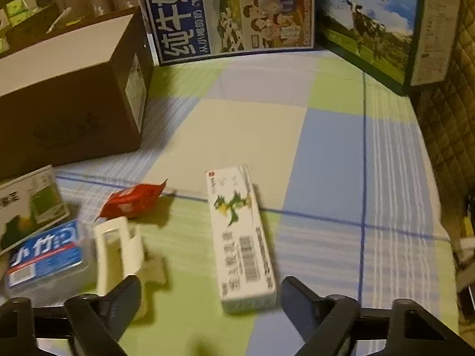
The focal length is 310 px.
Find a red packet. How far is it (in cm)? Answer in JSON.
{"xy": [132, 200], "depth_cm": 27.5}
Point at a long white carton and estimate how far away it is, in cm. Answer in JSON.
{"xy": [240, 240], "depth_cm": 23.1}
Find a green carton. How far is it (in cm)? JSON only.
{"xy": [11, 213], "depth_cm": 24.0}
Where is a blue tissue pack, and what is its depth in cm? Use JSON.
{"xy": [46, 256], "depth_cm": 23.6}
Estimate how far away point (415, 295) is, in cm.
20.2
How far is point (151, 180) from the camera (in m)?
0.324
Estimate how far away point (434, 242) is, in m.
0.228
